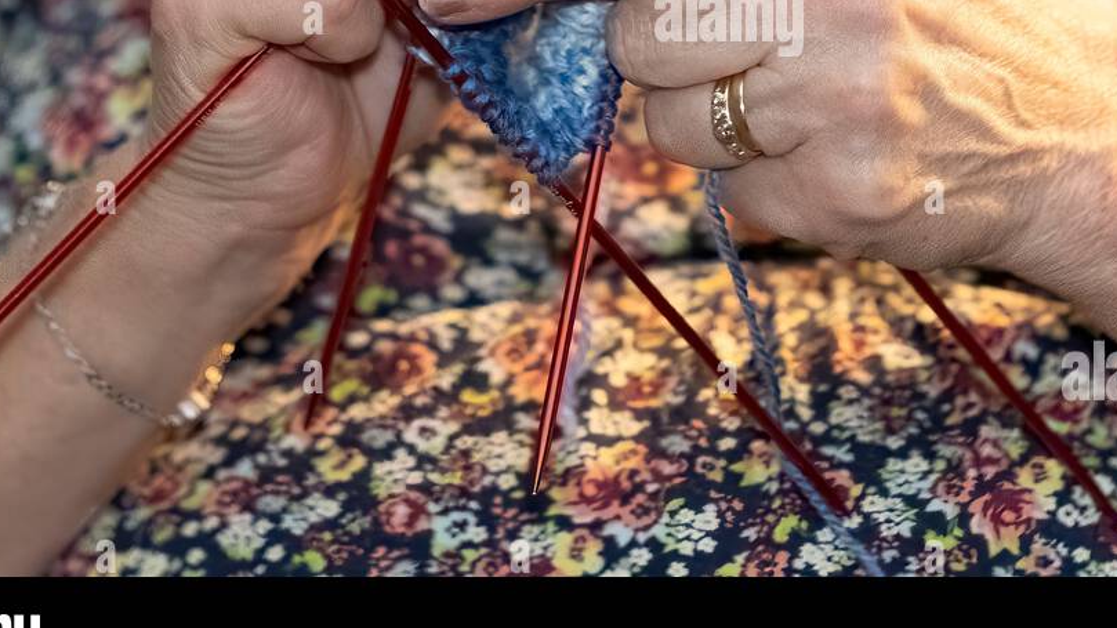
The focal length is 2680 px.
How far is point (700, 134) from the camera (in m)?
0.58
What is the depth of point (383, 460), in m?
0.64
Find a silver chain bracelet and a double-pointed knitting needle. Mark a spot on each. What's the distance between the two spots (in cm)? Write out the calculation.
Silver chain bracelet: at (84, 365), depth ≈ 63.9 cm
Double-pointed knitting needle: at (602, 151), depth ≈ 59.2 cm
Difference in the image plane ≈ 13.6 cm
Depth difference = 63.9 − 59.2 = 4.7 cm
Total distance = √(difference in the image plane² + depth difference²) = √(13.6² + 4.7²) = 14.4 cm
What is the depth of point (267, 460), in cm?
64.9
